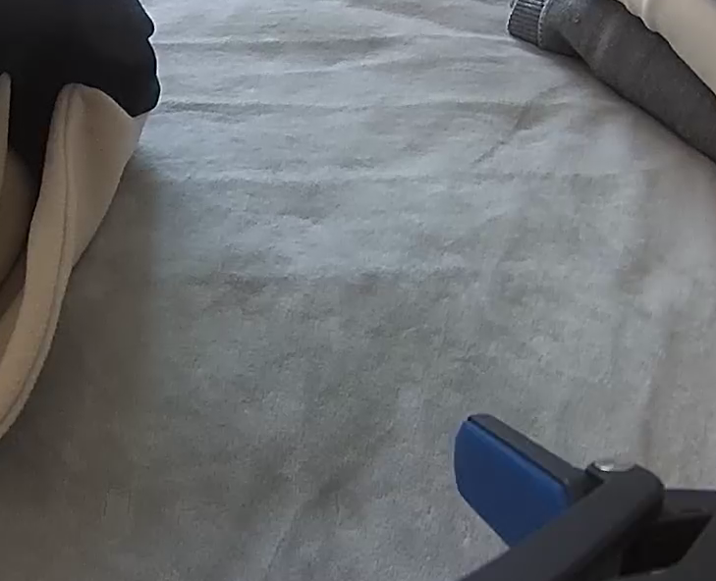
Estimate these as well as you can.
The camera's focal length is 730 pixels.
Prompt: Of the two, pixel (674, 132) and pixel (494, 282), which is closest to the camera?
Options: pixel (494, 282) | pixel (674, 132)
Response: pixel (494, 282)

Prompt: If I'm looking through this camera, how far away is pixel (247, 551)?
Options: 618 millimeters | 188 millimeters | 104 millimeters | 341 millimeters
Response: 188 millimeters

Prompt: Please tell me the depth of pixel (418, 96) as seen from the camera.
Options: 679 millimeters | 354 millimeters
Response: 354 millimeters

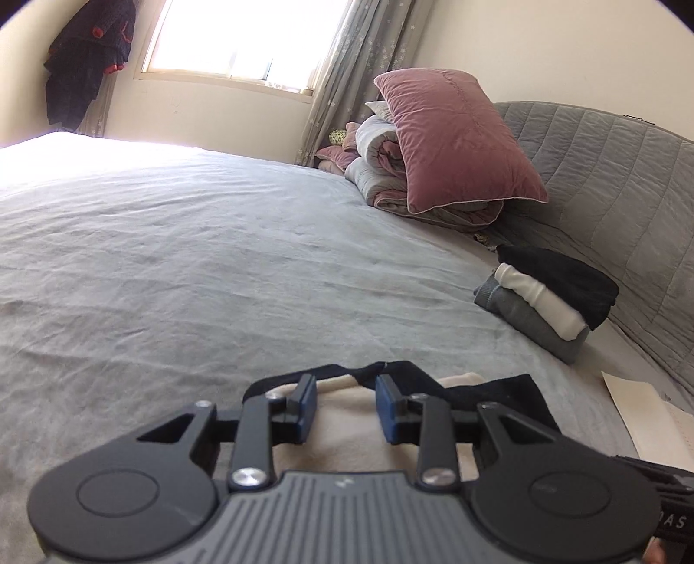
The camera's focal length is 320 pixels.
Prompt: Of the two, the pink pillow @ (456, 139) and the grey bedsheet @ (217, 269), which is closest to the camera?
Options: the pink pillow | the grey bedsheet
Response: the grey bedsheet

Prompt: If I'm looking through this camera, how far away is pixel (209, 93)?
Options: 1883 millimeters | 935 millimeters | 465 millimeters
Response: 1883 millimeters

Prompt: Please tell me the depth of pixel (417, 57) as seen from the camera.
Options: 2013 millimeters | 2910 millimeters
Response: 2013 millimeters

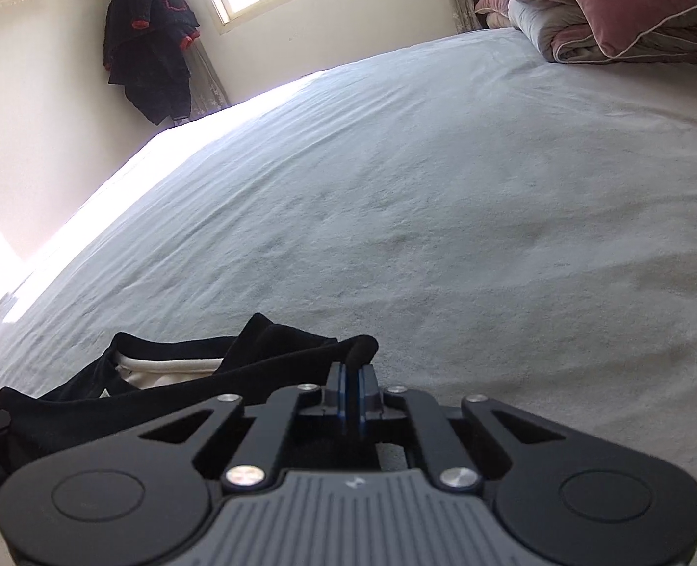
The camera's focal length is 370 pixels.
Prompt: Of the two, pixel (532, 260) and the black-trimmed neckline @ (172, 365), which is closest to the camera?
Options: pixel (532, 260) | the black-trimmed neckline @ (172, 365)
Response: pixel (532, 260)

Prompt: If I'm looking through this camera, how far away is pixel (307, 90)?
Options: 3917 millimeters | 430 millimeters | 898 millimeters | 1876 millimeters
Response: 898 millimeters

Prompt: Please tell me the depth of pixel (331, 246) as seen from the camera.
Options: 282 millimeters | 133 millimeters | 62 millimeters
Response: 282 millimeters

